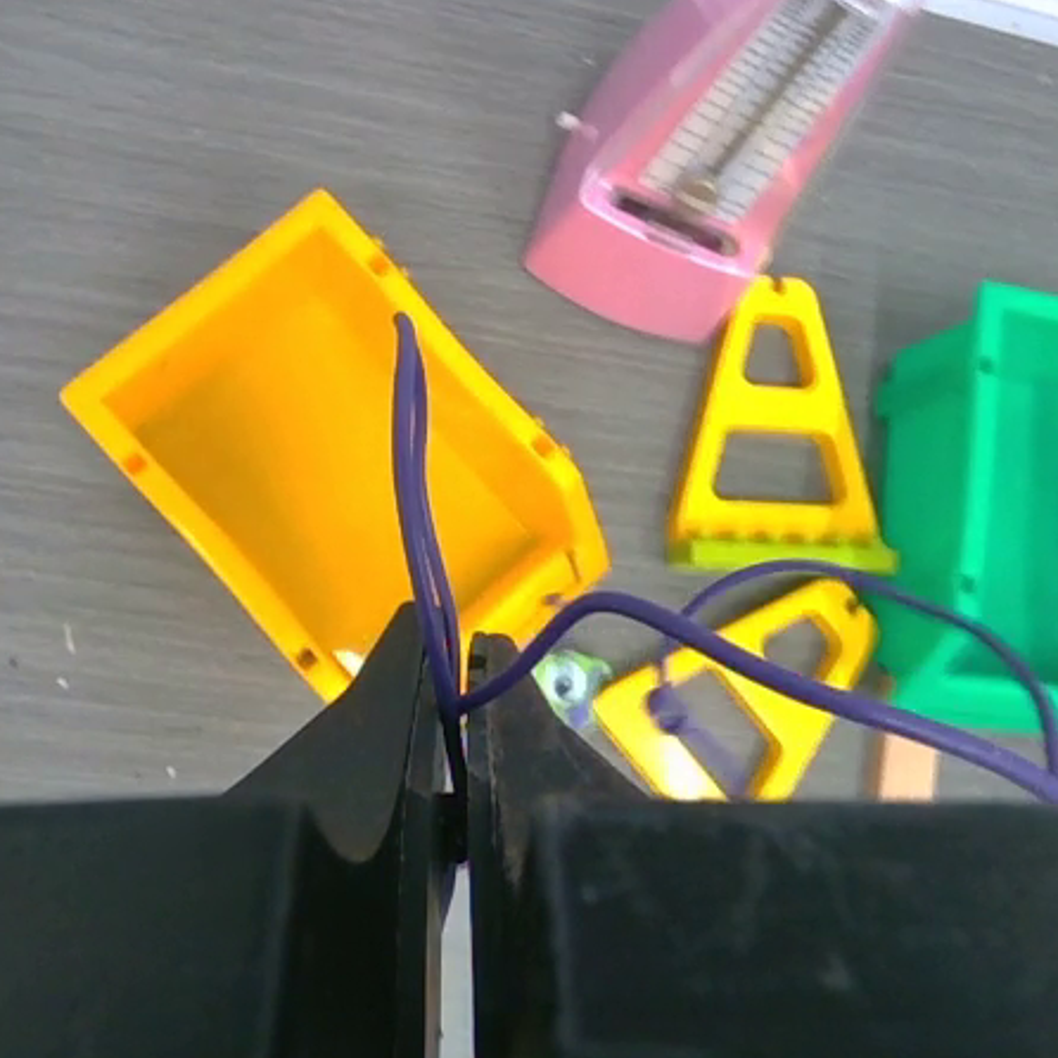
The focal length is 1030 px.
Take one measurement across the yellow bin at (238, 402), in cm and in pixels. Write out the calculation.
Actual span ≈ 11.8 cm
Edges: (221, 580), (472, 359)
Span in the image = √((472 - 221)² + (580 - 359)²) = 334 px
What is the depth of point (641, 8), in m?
0.48
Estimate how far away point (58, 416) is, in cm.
41.7
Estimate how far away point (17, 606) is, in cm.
40.7
